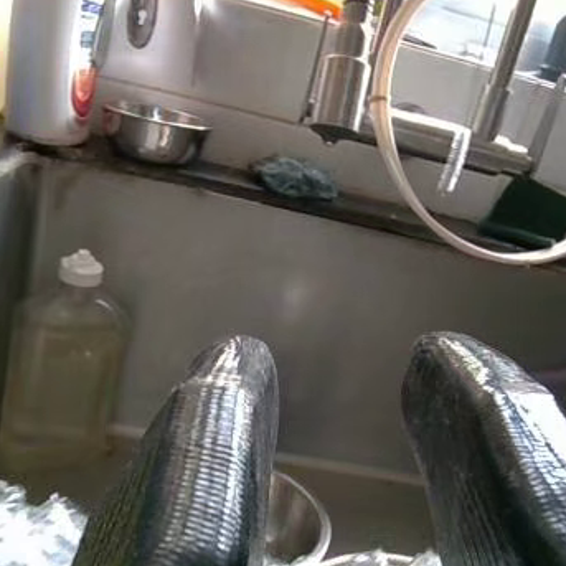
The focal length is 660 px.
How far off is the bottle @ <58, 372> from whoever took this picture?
0.477 m.
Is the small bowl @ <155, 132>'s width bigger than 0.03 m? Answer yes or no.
Yes.
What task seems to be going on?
Washing or tidying dishes at a sink
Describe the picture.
Two dark, ridged gripper fingers reach over a metal sink holding a clear bottle and a metal bowl, with a faucet, a hose and another metal bowl along the back ledge.
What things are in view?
A metal sink, a clear bottle with a white cap, a white jug, metal bowls, a faucet, a pale hose, a crumpled grey-green item and two dark gripper fingers.
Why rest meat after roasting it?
Resting helps the meat keep its juices when it is cut.
